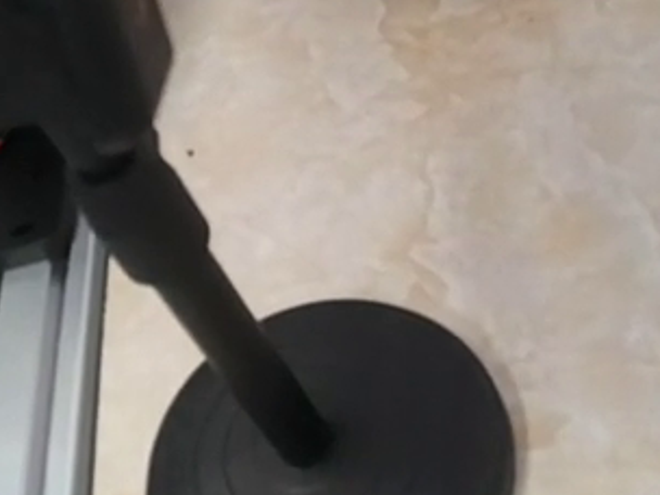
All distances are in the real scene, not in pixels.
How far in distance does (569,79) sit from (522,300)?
0.313ft

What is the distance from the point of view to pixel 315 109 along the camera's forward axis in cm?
42.9

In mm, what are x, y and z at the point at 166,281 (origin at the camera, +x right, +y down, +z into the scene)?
(-35, 7, 238)

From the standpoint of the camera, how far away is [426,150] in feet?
1.30

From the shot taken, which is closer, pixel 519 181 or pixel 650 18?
pixel 519 181

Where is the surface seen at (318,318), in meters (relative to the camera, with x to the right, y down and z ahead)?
(-0.004, 0.022, 0.351)

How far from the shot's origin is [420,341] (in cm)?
33.5

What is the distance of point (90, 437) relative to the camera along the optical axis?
14.62 inches

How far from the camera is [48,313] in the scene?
40.6cm

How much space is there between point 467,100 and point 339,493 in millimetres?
165

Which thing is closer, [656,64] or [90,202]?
[90,202]

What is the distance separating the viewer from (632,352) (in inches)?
12.77

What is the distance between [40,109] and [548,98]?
0.874 ft

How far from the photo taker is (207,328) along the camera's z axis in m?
0.26

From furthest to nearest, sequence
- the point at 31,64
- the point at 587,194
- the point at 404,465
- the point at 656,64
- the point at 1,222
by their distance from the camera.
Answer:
the point at 1,222
the point at 656,64
the point at 587,194
the point at 404,465
the point at 31,64

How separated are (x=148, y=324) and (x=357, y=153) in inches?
3.88

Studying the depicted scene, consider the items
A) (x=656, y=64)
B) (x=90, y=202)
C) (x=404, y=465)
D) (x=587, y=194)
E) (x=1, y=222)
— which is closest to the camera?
(x=90, y=202)

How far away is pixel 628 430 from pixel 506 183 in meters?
0.10

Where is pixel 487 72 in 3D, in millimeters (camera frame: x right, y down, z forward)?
(59, -65, 411)

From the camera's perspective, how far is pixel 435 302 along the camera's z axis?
1.173 feet

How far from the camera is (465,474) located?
0.997ft

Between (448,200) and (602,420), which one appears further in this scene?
(448,200)

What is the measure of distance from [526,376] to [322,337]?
0.209 ft
